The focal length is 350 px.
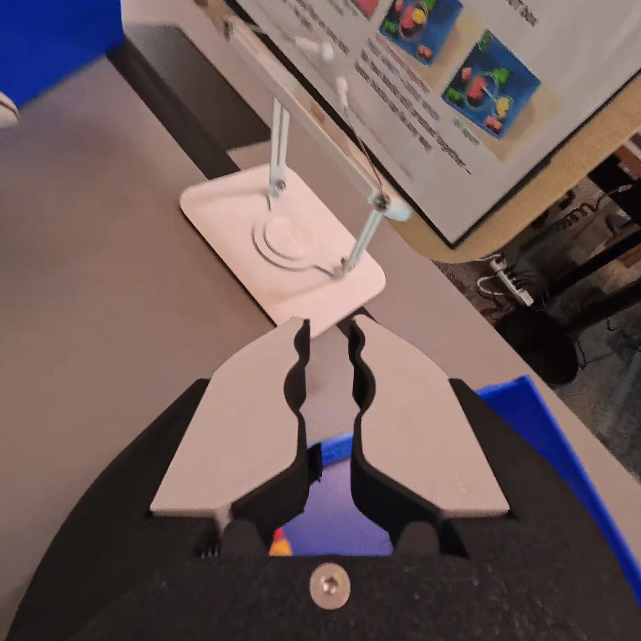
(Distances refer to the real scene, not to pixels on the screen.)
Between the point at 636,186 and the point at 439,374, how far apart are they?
1495mm

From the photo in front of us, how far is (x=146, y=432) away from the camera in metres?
0.078

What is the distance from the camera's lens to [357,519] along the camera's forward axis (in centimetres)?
29.3

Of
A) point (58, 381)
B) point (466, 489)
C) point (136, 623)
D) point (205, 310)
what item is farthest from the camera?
point (205, 310)

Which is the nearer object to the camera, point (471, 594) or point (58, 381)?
point (471, 594)

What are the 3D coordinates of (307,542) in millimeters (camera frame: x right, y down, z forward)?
(-10, 185, 273)

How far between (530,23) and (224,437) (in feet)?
0.830

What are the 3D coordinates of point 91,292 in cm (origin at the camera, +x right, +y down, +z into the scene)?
(-21.1, -2.3, 32.7)

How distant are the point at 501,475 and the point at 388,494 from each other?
2.3cm

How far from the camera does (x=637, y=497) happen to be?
406 millimetres

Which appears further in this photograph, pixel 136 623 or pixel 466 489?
pixel 466 489

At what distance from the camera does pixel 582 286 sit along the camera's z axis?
182.9 centimetres

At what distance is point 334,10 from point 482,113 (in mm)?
130

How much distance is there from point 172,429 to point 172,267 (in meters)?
0.320

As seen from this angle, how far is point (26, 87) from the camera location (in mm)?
397

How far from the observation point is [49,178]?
37.1 cm

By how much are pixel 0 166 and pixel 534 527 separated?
50.0cm

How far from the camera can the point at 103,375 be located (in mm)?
295

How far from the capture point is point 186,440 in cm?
7.6

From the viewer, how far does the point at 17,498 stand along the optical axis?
0.239 m

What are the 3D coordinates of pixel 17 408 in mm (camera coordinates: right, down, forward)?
(-231, 69, 266)

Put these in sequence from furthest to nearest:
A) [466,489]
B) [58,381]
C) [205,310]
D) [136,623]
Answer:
[205,310]
[58,381]
[466,489]
[136,623]
